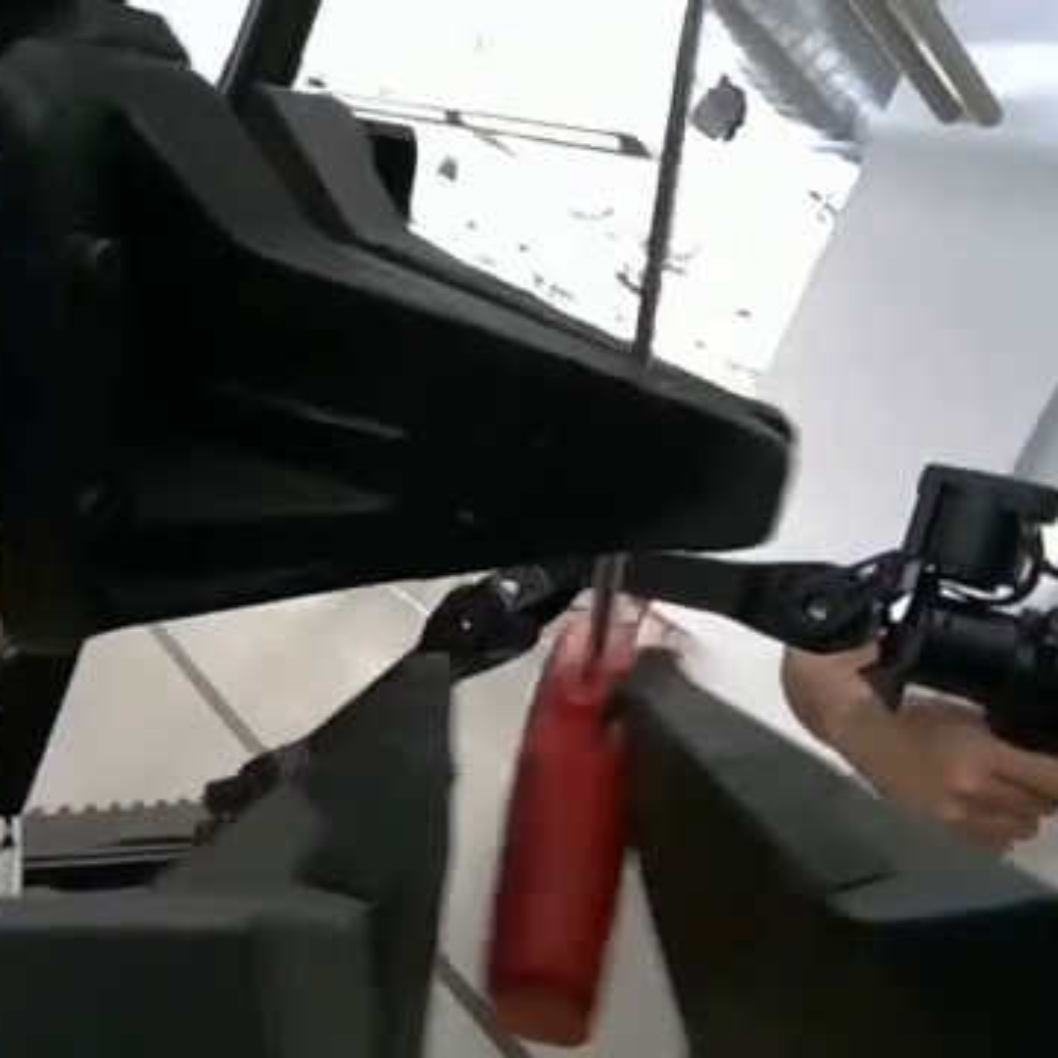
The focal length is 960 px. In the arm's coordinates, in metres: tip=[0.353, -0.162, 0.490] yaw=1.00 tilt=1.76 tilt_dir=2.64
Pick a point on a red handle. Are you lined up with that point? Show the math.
Red handle: at (553, 824)
Spot straight below the gripper: (544, 704)
Offset right in the image ≈ 0.003 m
Offset up in the image ≈ -0.014 m
Image right, in the arm's axes = (cos(yaw), sin(yaw)) = (cos(1.00), sin(1.00)) = (0.540, 0.841)
Image up, in the arm's axes = (-sin(yaw), cos(yaw)) = (-0.841, 0.540)
Move = offset right * image right + offset up * image up = 0.003 * (0.540, 0.841) + (-0.014) * (-0.841, 0.540) = (0.013, -0.005) m
Goal = tip + move = (0.353, -0.162) + (0.013, -0.005) = (0.366, -0.167) m
Length of the move = sqrt(0.013^2 + (-0.005)^2) = 0.014 m
Lined up (within 0.02 m)? 0.014 < 0.02, so yes
